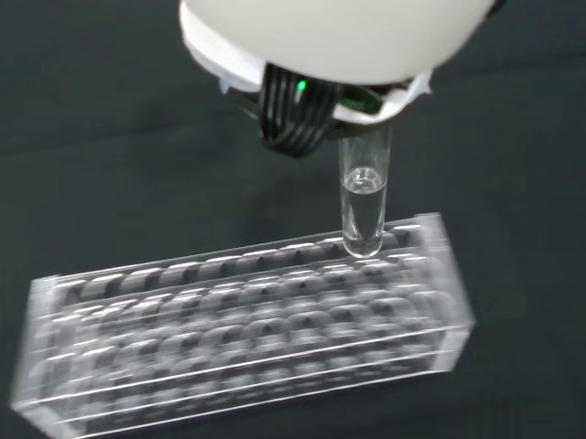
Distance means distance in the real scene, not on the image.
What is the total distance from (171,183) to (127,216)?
0.048 metres

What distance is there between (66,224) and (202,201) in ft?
0.375

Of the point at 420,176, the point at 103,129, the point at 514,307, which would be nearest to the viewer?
the point at 514,307

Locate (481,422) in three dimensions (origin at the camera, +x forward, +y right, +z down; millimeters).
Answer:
(361, 119, 130)

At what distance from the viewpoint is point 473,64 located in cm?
56.4

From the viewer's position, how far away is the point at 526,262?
429mm

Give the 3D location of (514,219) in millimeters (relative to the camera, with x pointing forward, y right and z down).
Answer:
(452, 175, 0)

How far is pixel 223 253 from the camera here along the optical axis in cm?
44.3

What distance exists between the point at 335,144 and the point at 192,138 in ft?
0.438

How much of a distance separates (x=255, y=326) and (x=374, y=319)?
8.7 centimetres

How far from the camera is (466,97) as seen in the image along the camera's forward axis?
53.7 centimetres

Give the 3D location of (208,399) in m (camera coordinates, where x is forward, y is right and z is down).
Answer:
(0.376, -0.058, 0.120)

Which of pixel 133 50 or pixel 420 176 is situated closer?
pixel 420 176

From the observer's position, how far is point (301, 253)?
438mm

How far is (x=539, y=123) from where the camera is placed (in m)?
0.512

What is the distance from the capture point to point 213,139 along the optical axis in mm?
522

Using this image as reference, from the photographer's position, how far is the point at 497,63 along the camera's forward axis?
1.847ft

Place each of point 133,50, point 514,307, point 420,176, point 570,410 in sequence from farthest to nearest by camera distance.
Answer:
point 133,50, point 420,176, point 514,307, point 570,410

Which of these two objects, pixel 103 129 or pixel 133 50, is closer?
pixel 103 129

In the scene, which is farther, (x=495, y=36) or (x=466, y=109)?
(x=495, y=36)

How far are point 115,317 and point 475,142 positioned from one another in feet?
1.107

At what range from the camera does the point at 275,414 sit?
1.214 ft

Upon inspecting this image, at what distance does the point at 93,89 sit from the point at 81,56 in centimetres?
5.9
